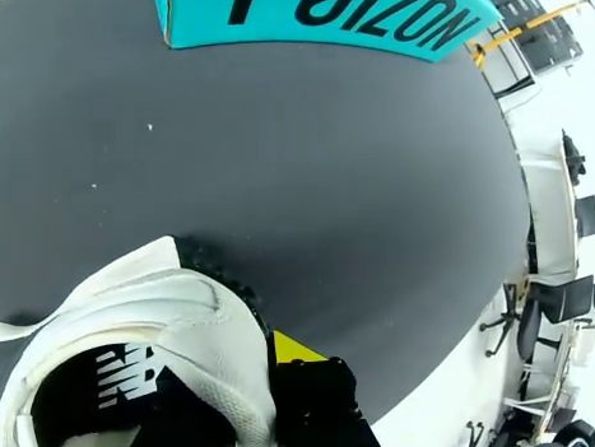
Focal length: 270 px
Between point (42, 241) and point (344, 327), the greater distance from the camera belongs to point (344, 327).
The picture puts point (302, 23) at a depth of 20.7 centimetres.
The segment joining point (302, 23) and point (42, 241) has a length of 29.1 centimetres.
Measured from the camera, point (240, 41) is 20.8 centimetres away.
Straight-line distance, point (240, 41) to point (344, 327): 27.8 centimetres.
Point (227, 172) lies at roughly 19.4 centimetres from the camera.
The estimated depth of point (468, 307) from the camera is 31.2 centimetres.
